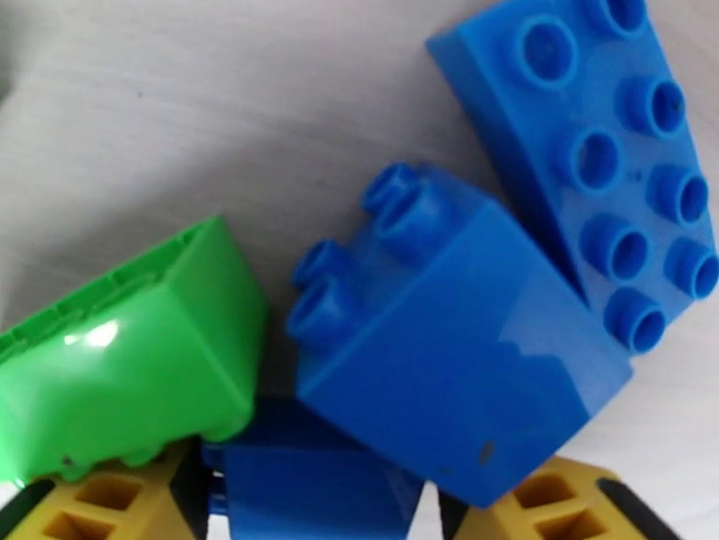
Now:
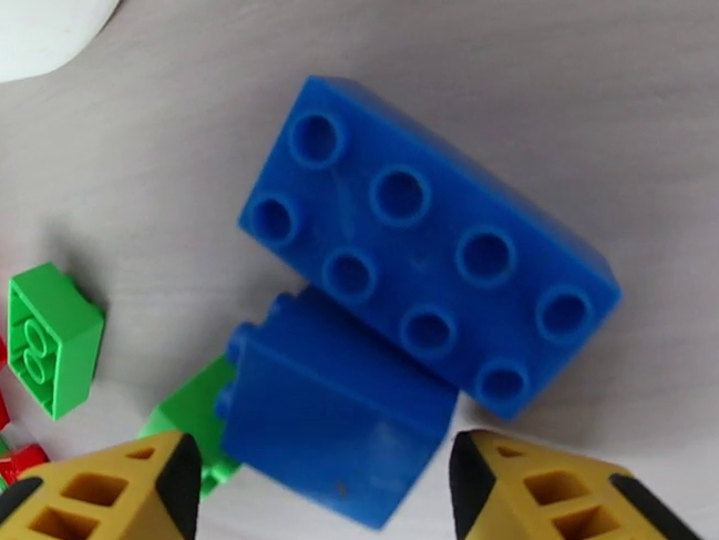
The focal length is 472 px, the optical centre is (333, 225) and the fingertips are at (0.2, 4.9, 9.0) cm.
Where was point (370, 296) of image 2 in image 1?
[607, 195]
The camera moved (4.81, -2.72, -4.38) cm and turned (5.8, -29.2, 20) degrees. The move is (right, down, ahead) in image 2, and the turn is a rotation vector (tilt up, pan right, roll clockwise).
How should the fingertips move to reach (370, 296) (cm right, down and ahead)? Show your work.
Match in image 1: (607, 195)
Lens distortion: small
Corrected for the turn = (607, 195) rotated by (-5.8, 29.2, -20) degrees = (1062, 29)
Parallax in x = 1062 − 370 = 692 px
Pixels from centre = 1062 − 333 = 729 px
Depth = (focal length × move right − pixels from centre × move ahead) / parallax = (472 × 4.81 − 729 × (-4.38)) / 692 = (2270.32 − (-3193.02)) / 692 = 5463.34 / 692 = 7.9 cm
Right of the camera = (x − centre x) × depth / focal length = (370 − 333) × 7.9 / 472 = 0.6 cm
Down from the camera = (y − centre y) × depth / focal length = (296 − 225) × 7.9 / 472 = 1.2 cm
Offset = (right, down, depth) − fingertips = (0.6, 1.2, 7.9) − (0.2, 4.9, 9.0) = (0.4, -3.7, -1.1) cm
Is that point where the fingertips would close? no
